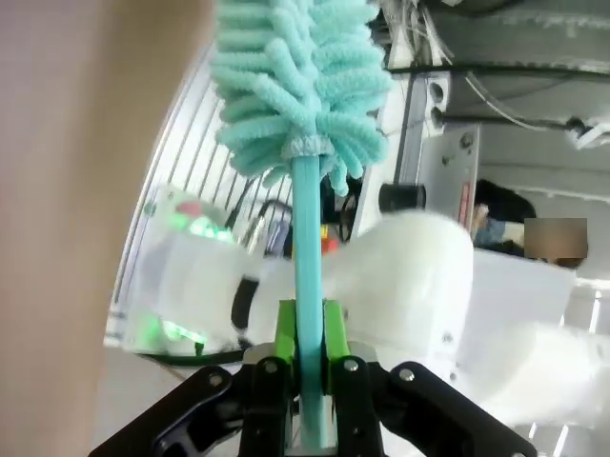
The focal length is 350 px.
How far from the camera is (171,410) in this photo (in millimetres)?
83

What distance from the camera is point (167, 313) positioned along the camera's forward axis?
430mm

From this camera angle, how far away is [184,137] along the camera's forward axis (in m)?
0.480

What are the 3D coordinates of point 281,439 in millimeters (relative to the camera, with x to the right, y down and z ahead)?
(-6, 50, 74)

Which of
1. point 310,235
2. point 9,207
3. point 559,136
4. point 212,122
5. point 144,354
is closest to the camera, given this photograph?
point 310,235

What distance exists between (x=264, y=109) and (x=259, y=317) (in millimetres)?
257

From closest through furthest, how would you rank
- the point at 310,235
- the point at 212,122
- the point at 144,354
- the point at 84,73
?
the point at 310,235, the point at 84,73, the point at 144,354, the point at 212,122

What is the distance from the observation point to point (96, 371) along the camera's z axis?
0.846 feet

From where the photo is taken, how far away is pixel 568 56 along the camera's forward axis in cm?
201.7

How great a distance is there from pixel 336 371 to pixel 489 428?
0.050 m

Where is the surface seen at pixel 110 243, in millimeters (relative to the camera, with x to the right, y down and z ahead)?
(-169, 8, 267)

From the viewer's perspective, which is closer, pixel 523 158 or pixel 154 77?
pixel 154 77

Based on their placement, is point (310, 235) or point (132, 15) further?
point (132, 15)

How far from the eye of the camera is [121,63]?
0.248m

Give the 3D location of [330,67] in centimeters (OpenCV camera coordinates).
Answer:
(1.0, -6.5, 12.3)

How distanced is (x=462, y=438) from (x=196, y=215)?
19.03 inches

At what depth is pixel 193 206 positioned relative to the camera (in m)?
0.500

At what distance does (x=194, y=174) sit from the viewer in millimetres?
501

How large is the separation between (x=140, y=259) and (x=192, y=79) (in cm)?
27.9

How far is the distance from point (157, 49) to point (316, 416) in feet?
1.058

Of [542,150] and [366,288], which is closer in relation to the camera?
[366,288]

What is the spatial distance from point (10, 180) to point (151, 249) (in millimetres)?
270

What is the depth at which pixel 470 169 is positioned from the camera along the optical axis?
0.894 metres
